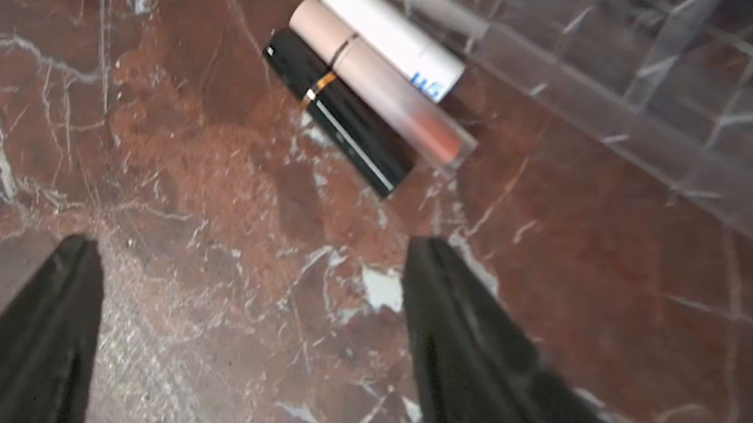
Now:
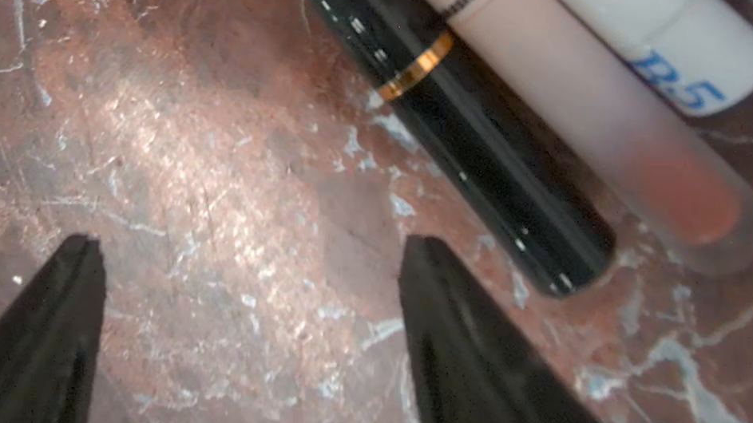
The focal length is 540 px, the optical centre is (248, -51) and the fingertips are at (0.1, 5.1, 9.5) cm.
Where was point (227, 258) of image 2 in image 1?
[224, 227]
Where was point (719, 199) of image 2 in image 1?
[451, 138]
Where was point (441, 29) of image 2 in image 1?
[329, 72]
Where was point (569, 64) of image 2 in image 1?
[384, 83]
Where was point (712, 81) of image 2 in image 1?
[438, 81]
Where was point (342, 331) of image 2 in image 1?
[291, 263]
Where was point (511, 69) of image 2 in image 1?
[360, 87]
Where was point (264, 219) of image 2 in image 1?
[246, 199]
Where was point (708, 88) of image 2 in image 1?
[437, 85]
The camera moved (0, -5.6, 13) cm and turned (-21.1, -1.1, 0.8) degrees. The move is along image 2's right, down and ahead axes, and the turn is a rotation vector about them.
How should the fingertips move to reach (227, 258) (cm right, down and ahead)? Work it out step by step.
In image 1: (224, 227)
Lens distortion: small
Corrected for the turn = (224, 227) rotated by (21.1, 1.1, -0.8) degrees = (239, 7)
Shift in y = 7 − 258 = -251 px
Pixels from centre = 7 − (-51) = 58 px
Depth = (focal length × move down − pixels from centre × move ahead) / shift = (540 × (-5.6) − 58 × 13) / (-251) = (-3024 − 754) / (-251) = -3778 / (-251) = 15.1 cm
Right of the camera ≈ -0.6 cm
Down from the camera ≈ 8.1 cm
Offset = (right, down, depth) − fingertips = (-0.6, 8.1, 15.1) − (0.1, 5.1, 9.5) = (-0.7, 3.0, 5.6) cm
Would the fingertips close on that exact spot? no
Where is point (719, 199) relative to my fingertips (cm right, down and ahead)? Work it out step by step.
In image 1: (451, 138)
Lens distortion: small
Corrected for the turn = (451, 138) rotated by (21.1, 1.1, -0.8) degrees = (453, -70)
Shift in y = -70 − 199 = -269 px
Pixels from centre = -70 − (-51) = -19 px
Depth = (focal length × move down − pixels from centre × move ahead) / shift = (540 × (-5.6) − (-19) × 13) / (-269) = (-3024 − (-247)) / (-269) = -2777 / (-269) = 10.3 cm
Right of the camera ≈ 9.0 cm
Down from the camera ≈ 4.4 cm
Offset = (right, down, depth) − fingertips = (9.0, 4.4, 10.3) − (0.1, 5.1, 9.5) = (8.9, -0.7, 0.8) cm
Would the fingertips close on that exact spot? no
